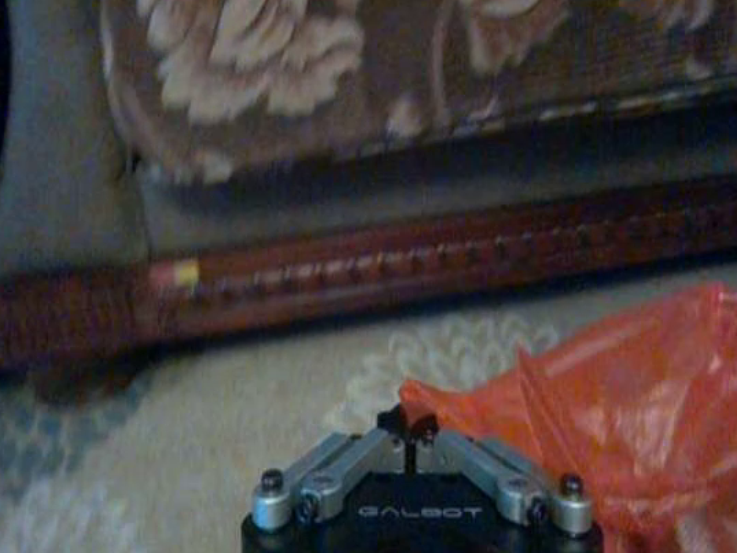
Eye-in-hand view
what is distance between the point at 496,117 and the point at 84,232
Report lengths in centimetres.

48.0

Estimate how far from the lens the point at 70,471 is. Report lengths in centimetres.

55.8

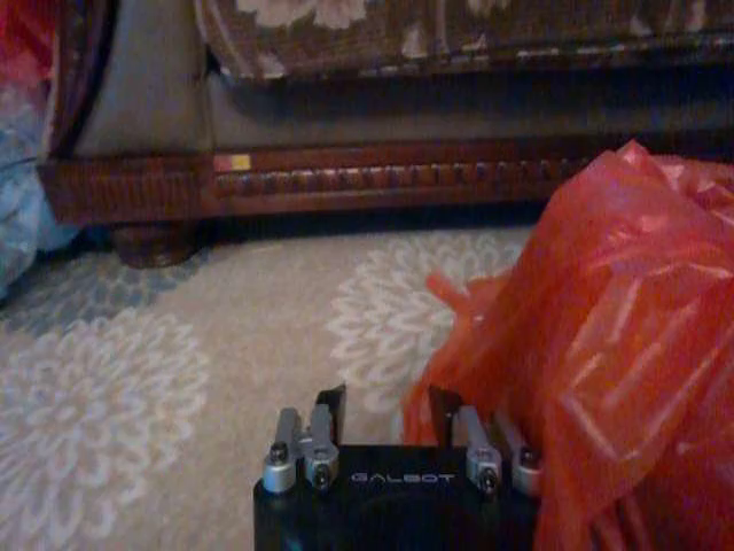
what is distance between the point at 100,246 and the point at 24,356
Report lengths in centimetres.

24.7

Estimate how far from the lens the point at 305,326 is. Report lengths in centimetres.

57.3

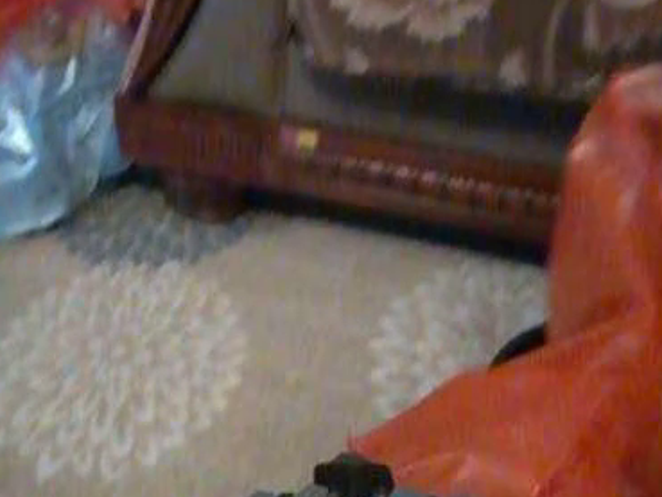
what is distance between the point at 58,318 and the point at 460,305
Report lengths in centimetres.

58.1

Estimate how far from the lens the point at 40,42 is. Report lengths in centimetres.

90.6

